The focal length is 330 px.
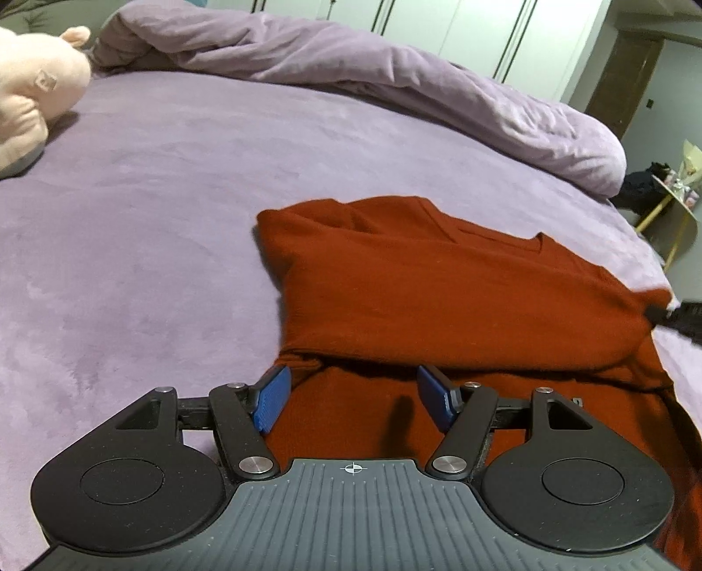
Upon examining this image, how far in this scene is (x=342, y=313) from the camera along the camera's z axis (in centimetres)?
19.3

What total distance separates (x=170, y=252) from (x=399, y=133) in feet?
1.53

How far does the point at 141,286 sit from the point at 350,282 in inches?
5.54

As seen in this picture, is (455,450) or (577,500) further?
(455,450)

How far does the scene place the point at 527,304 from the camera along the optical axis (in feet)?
0.80

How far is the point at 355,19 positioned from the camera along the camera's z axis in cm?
145.5

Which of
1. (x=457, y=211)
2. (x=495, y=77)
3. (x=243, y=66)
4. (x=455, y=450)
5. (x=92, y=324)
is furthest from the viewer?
(x=495, y=77)

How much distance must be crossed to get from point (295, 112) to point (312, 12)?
165.4 cm

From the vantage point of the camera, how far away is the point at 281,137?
40.2 centimetres

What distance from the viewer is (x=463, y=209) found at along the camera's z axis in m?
0.38

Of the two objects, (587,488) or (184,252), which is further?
(184,252)

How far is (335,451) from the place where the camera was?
14.2 cm

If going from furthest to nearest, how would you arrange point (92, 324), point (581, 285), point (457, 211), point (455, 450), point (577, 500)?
1. point (457, 211)
2. point (581, 285)
3. point (92, 324)
4. point (455, 450)
5. point (577, 500)

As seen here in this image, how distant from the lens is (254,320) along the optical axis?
0.19m

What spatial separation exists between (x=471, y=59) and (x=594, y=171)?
1.36 metres

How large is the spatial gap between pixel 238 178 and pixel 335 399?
0.24m

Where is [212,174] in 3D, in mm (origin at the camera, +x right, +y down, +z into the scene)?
(-141, -120, 299)

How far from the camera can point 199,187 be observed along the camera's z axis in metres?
0.28

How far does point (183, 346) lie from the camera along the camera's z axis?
0.549 feet

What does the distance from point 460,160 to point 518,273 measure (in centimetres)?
32.6

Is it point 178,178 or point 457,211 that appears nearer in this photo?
point 178,178

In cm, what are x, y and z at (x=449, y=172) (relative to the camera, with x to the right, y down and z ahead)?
(14.8, -18.0, 45.9)

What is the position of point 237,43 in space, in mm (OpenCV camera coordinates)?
(-279, -606, 599)
